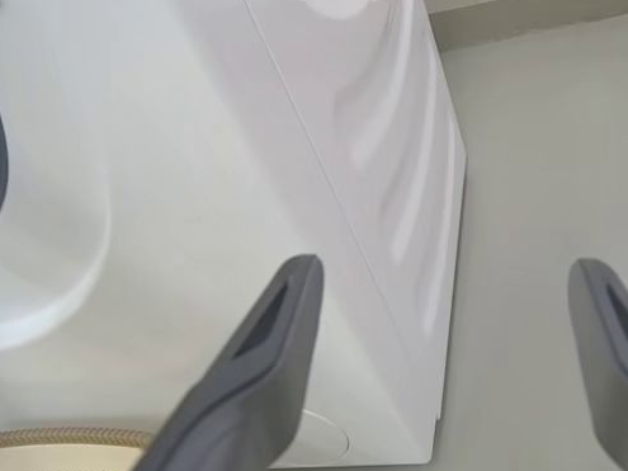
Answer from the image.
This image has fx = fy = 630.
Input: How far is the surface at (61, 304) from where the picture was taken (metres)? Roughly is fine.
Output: 0.44 metres
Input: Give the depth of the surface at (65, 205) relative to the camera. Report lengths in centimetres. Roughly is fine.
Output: 38 centimetres
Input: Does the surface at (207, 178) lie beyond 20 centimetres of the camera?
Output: yes
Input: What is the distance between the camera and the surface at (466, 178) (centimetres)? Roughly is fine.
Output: 72 centimetres
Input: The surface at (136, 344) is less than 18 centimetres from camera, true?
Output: no
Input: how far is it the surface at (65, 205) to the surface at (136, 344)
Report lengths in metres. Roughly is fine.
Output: 0.11 metres
